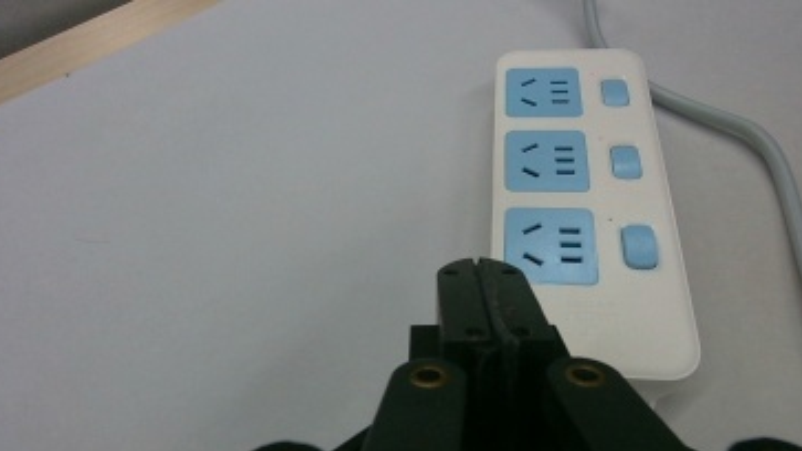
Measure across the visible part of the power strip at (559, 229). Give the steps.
Actual span ≈ 7.2 cm
Endpoints: (493, 243), (671, 207)
Apparent span = √((671 − 493)² + (243 − 207)²) = 182 px
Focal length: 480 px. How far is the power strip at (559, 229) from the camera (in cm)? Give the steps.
Distance = focal length × actual span / apparent span = 480 × 7.2 / 182 = 19.0 cm
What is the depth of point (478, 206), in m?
0.23
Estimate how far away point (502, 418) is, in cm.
8.0
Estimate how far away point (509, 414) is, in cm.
8.0
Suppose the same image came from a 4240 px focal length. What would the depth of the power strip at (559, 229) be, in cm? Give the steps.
Distance = focal length × actual span / apparent span = 4240 × 7.2 / 182 = 167.7 cm
